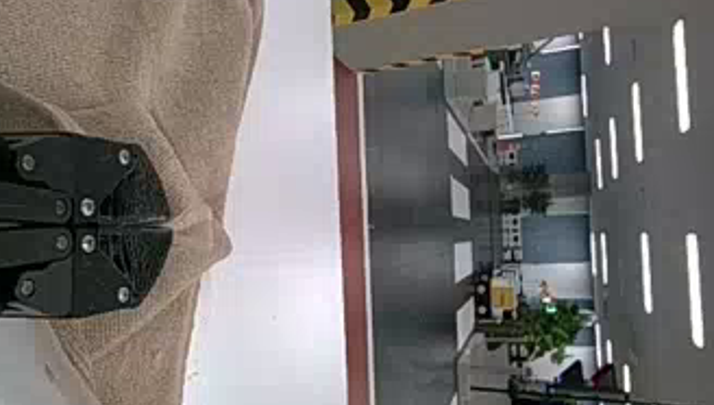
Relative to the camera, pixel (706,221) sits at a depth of 5067 millimetres.
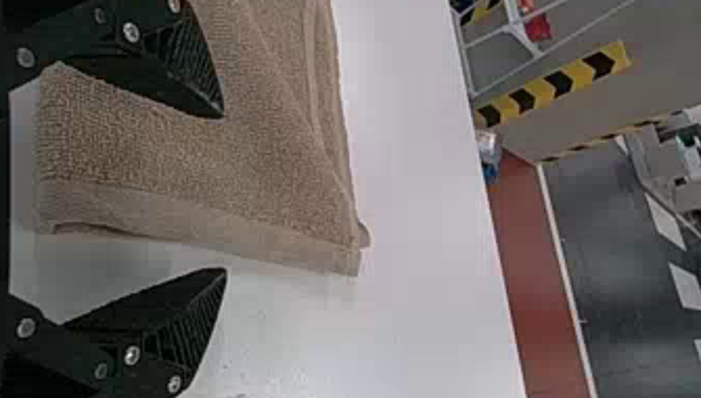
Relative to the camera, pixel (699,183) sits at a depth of 6503 millimetres.
